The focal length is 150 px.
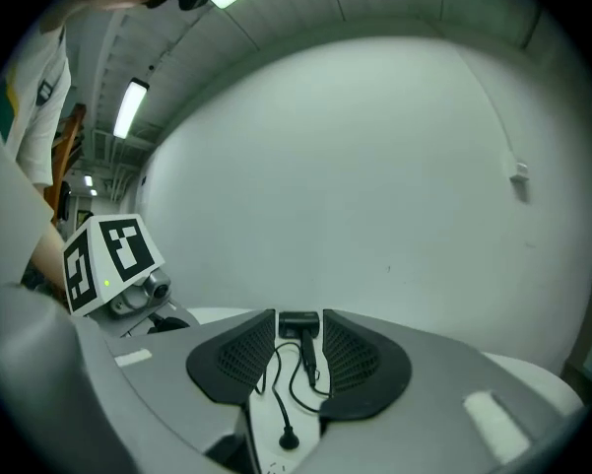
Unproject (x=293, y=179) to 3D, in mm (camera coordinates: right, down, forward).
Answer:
(-12, -224, 561)

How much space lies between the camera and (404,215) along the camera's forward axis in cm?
40.4

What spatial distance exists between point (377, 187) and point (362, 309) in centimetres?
41.0

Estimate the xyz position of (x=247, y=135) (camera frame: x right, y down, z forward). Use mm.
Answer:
(-255, -535, 678)

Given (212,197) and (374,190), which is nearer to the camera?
(374,190)

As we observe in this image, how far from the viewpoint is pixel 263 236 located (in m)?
0.608

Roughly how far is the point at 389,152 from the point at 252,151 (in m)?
0.596

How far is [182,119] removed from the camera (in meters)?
1.126

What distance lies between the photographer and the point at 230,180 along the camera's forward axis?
0.706m

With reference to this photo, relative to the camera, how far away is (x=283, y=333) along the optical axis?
388 millimetres

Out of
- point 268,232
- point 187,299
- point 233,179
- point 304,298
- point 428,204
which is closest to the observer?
point 428,204

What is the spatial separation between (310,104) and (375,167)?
0.422 m

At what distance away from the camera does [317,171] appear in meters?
0.522

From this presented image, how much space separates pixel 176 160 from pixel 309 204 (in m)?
1.341

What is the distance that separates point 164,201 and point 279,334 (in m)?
1.454

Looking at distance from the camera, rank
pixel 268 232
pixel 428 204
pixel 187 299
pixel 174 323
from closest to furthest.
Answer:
pixel 174 323 < pixel 428 204 < pixel 268 232 < pixel 187 299

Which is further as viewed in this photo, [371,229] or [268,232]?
[268,232]

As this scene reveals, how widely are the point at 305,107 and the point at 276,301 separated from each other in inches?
33.59

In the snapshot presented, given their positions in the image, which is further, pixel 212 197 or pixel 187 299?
pixel 187 299

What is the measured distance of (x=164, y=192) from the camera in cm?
108.9

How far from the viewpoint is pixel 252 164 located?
2.137ft

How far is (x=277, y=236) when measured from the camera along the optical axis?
22.88 inches

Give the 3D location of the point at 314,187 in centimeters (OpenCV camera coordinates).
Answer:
(6.8, -18.0, 52.6)
